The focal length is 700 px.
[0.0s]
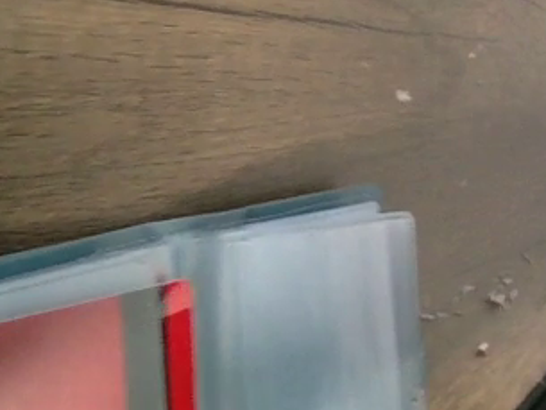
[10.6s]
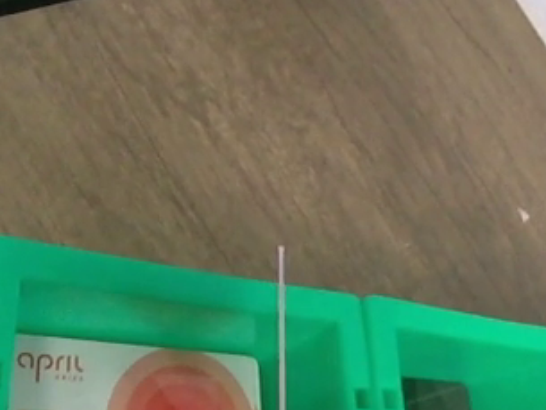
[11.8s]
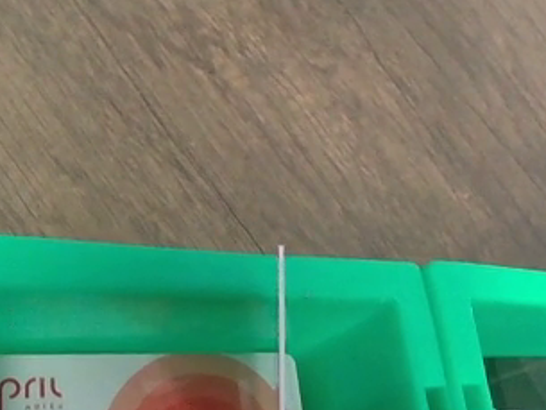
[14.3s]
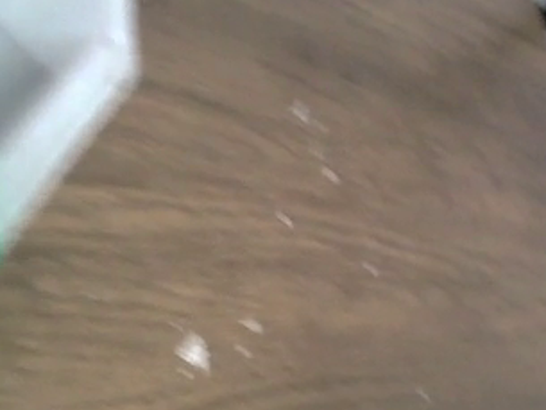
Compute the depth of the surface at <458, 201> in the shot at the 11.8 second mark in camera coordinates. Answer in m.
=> 0.309 m.
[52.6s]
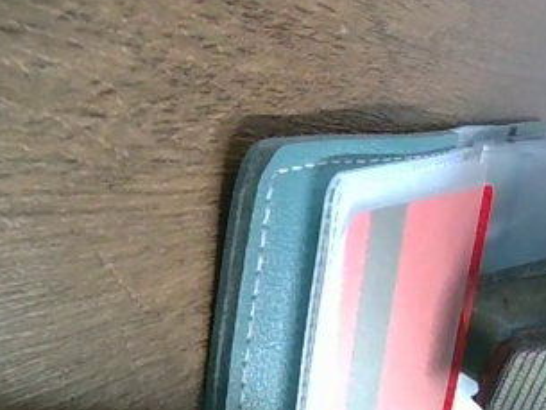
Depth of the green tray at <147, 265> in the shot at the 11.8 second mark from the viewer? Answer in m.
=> The green tray at <147, 265> in the shot at the 11.8 second mark sits about 0.141 m away.
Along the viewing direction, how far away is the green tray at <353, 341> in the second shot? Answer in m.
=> The depth is 0.222 m.
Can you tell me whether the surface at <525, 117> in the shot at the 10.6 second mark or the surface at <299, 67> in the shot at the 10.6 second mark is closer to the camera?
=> The surface at <299, 67> in the shot at the 10.6 second mark, I think.
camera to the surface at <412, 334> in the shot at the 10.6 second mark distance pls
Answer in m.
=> Roughly 0.241 m.
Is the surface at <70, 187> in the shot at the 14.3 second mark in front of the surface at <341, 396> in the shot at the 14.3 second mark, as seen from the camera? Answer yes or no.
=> Yes
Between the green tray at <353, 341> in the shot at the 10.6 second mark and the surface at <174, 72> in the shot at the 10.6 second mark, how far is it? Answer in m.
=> Somewhere around 0.171 m.
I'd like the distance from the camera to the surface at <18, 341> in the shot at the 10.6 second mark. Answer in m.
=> Its depth is about 0.205 m.
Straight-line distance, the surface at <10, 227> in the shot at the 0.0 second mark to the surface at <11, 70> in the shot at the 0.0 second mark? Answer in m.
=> Approximately 0.026 m.
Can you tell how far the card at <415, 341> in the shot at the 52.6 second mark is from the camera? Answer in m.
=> The camera is 0.119 m from the card at <415, 341> in the shot at the 52.6 second mark.
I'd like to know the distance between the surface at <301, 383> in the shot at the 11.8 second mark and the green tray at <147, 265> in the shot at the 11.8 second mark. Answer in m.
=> Just about 0.075 m.
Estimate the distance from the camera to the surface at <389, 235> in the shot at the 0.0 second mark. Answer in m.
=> Around 0.179 m.
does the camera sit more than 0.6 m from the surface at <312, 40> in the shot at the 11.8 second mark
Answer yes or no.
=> No
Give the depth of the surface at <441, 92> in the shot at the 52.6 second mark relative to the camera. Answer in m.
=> About 0.131 m from the camera.
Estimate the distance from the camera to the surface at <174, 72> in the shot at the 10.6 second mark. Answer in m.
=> 0.335 m.
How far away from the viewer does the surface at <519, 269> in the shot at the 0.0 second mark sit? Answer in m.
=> 0.338 m.
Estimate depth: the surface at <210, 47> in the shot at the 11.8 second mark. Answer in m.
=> It's about 0.282 m away.
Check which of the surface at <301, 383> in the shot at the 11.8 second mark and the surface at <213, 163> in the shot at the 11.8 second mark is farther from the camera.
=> I'd go with the surface at <213, 163> in the shot at the 11.8 second mark.
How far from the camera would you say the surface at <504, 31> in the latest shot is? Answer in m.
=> Estimated at 0.155 m.
